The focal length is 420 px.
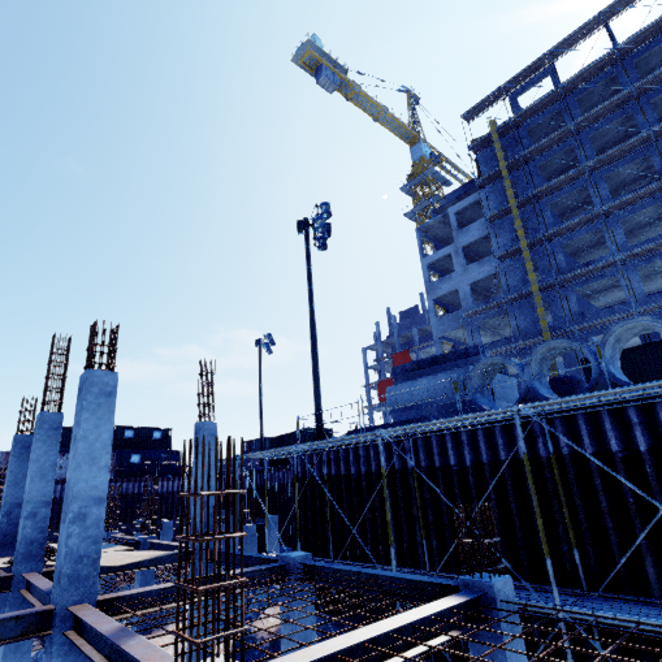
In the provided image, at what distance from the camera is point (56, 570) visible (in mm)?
6967

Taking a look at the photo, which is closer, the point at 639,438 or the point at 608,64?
the point at 639,438

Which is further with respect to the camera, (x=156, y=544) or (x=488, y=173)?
(x=488, y=173)

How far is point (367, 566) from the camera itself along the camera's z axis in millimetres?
13738

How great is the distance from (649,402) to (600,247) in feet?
109

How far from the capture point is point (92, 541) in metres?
7.12

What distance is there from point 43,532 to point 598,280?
36430 mm

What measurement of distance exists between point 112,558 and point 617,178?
41.7 m

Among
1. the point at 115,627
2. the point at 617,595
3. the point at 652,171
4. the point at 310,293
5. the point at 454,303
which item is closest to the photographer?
the point at 115,627

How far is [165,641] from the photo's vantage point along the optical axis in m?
15.3

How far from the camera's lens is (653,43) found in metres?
33.3

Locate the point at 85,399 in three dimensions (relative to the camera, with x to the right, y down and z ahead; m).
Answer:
(-4.80, 1.35, 7.75)

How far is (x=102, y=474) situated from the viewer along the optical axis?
7.56 m

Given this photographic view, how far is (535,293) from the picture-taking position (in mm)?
33233

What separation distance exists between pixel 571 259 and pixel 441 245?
14.5 metres

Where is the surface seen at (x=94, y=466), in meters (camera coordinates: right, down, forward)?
(-4.49, 2.57, 7.51)

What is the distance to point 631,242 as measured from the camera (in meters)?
36.7

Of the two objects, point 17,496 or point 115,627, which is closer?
point 115,627

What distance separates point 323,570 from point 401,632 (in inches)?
180

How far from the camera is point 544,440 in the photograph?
10.6m

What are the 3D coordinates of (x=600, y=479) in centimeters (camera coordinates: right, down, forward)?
(596, 332, 963)

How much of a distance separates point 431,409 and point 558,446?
6769 mm

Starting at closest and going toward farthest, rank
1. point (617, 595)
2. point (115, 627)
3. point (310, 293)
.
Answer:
point (115, 627), point (617, 595), point (310, 293)
